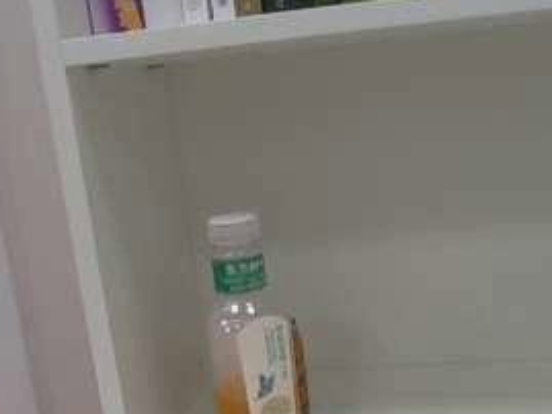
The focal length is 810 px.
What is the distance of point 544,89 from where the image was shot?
29.72 inches

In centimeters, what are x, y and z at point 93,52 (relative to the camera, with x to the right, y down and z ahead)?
(-12.7, -10.7, 58.1)

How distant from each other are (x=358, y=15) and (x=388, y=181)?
275mm

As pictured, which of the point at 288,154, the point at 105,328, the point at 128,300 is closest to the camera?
the point at 105,328

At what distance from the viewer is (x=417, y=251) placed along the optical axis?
80.1 centimetres

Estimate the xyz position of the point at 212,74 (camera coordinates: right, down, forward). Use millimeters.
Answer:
(-62, -128, 807)

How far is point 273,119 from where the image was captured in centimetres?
80.5

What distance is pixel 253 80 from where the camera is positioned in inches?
31.55

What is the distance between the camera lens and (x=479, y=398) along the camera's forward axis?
72.0 centimetres

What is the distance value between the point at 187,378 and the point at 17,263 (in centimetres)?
24.8

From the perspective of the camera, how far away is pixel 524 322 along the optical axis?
31.28 inches

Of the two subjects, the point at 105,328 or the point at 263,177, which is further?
the point at 263,177

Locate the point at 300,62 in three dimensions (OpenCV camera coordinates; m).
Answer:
(0.024, -0.137, 0.790)

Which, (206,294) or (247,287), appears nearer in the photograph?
(247,287)

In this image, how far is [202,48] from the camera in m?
0.57

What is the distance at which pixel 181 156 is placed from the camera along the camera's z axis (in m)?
0.83

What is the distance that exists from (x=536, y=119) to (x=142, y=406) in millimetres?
444

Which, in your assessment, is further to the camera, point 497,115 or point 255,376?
point 497,115

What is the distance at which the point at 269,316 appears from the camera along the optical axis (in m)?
0.61

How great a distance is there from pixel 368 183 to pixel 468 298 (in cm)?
15.3

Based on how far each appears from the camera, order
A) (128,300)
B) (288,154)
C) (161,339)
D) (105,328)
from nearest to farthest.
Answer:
(105,328) → (128,300) → (161,339) → (288,154)

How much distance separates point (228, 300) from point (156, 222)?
15.4cm

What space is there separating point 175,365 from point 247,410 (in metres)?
0.16
